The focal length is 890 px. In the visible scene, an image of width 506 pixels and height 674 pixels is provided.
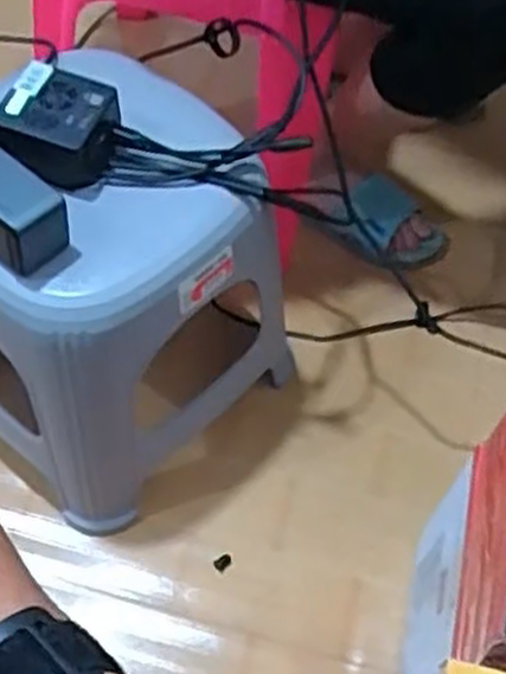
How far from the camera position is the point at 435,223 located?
1.13 metres

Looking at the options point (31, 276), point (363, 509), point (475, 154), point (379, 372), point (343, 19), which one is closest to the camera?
point (31, 276)

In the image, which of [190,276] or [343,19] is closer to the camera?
[190,276]

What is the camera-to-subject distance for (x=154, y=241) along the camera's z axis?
2.233 ft

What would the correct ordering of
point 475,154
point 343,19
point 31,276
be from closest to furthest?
point 31,276
point 343,19
point 475,154

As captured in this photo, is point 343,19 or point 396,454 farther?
point 396,454

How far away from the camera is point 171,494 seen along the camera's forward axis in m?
0.88

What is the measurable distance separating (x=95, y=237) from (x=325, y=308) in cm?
39.8

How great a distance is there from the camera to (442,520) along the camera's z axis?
79.0cm

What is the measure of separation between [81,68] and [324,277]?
1.315ft

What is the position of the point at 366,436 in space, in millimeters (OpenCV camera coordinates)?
(120, 106, 935)

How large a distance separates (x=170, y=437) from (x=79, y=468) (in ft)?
0.29

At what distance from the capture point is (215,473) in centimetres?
90.1

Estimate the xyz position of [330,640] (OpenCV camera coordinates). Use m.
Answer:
(0.072, 0.283, 0.811)

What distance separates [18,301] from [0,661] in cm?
42.3

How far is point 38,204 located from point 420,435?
1.612ft

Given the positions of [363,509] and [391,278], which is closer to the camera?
[363,509]

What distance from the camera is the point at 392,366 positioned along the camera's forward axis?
0.97m

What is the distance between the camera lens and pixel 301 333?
99.4 centimetres

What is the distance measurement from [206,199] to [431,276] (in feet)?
1.40

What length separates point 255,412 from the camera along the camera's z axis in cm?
94.5

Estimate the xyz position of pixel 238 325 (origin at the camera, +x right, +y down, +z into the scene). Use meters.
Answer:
(-0.017, -0.012, 1.009)

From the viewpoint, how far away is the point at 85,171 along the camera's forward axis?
698mm
